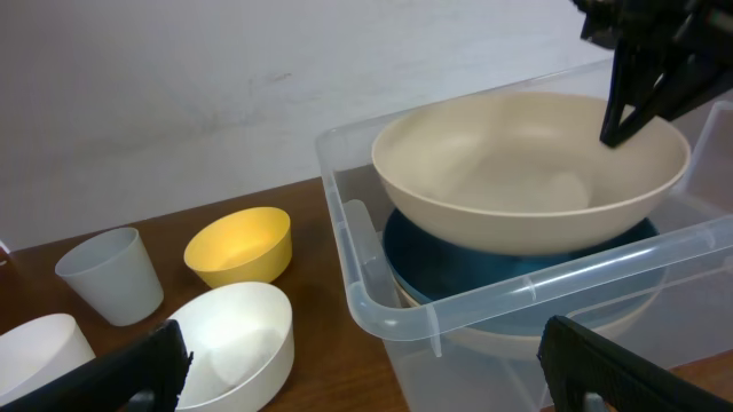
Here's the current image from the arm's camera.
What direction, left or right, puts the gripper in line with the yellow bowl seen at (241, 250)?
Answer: left
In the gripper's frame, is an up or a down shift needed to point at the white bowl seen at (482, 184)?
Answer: down
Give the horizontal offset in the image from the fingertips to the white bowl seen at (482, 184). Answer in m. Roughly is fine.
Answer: right 0.10 meters
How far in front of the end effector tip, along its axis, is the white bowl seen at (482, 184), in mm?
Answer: 231 millimeters
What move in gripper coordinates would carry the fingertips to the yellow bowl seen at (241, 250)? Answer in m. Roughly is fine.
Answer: left 0.15 meters / down 0.17 meters / forward 0.31 meters
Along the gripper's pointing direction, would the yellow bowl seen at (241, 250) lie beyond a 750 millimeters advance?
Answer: no
